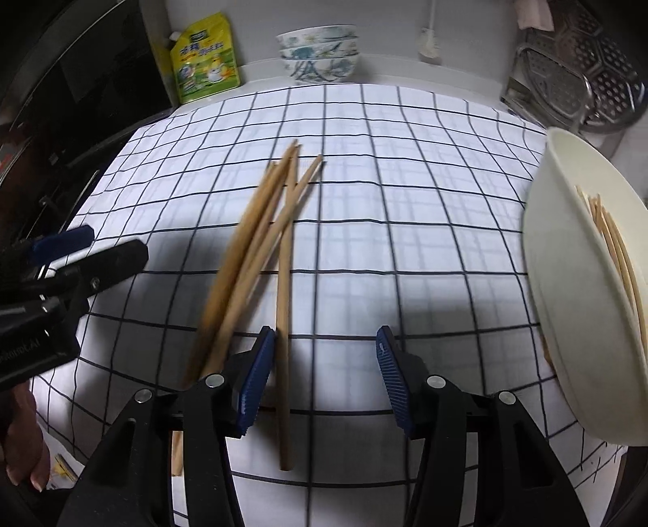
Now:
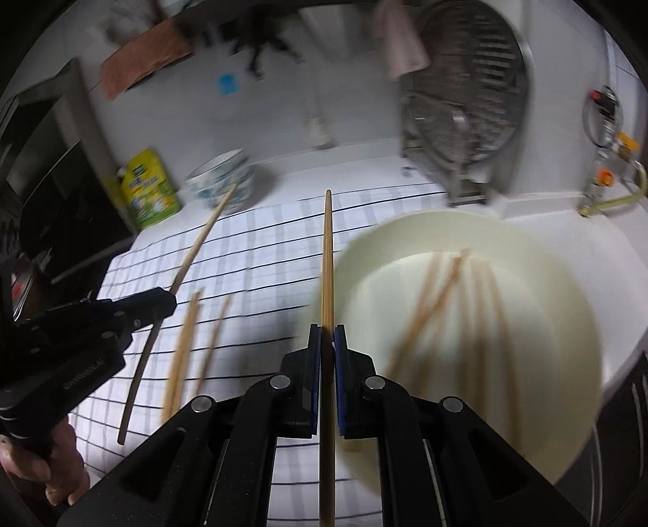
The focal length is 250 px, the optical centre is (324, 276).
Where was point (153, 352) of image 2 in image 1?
[188, 226]
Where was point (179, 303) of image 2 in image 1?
[248, 161]
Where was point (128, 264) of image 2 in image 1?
[161, 130]
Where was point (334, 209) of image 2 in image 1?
[462, 112]
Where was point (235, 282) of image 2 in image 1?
[351, 145]
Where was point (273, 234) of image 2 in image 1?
[392, 112]
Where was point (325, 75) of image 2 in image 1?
out of view
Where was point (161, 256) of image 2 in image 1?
[217, 116]
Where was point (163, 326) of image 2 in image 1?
[214, 190]
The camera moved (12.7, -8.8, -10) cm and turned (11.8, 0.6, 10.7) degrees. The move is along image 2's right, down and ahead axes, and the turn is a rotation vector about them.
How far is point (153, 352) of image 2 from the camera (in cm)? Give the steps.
In image 1: (188, 226)
Lens distortion: too large to triangulate
Depth by eye ≈ 27.6 cm
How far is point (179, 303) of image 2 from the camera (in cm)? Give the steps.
In image 1: (248, 161)
Lens distortion: too large to triangulate
Depth by eye ≈ 32.5 cm
